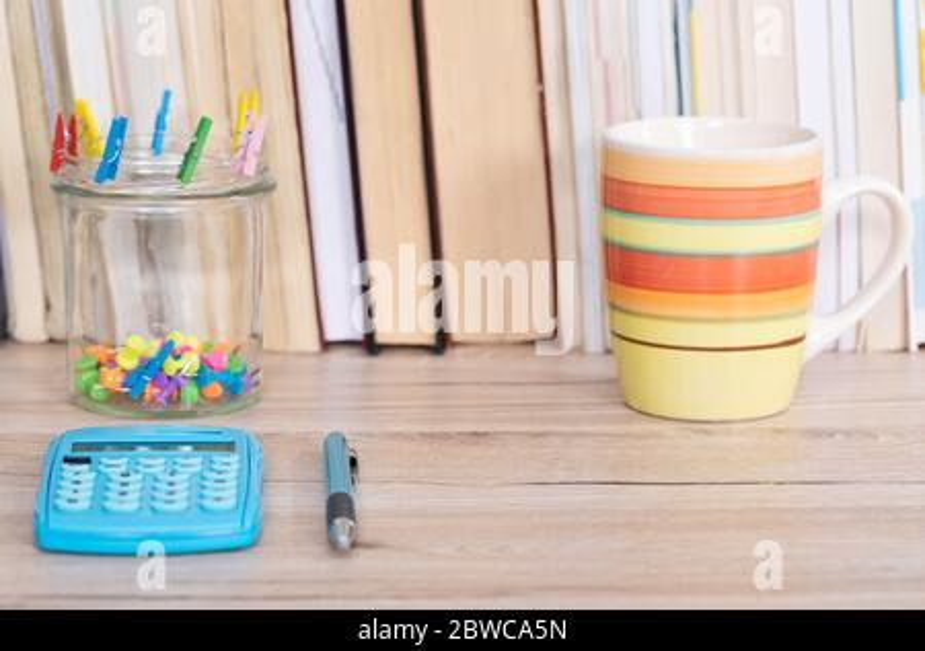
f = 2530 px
Let's figure out how wide the striped ceramic mug is.
Options: 10.1 centimetres | 2.3 centimetres | 21.3 centimetres | 4.8 centimetres
-> 10.1 centimetres
What's the spatial distance between the blue calculator at (x=151, y=491) and the blue clothespin at (x=161, y=124)?
Options: 7.3 centimetres | 15.8 centimetres
-> 15.8 centimetres
Let me know the length of the colorful clothespin at (x=194, y=150).
Options: 5.5 centimetres | 2.5 centimetres | 1.1 centimetres
-> 2.5 centimetres
What's the grasp width for the glass jar?
Options: 19.1 centimetres | 30.7 centimetres | 7.4 centimetres | 11.9 centimetres
-> 7.4 centimetres
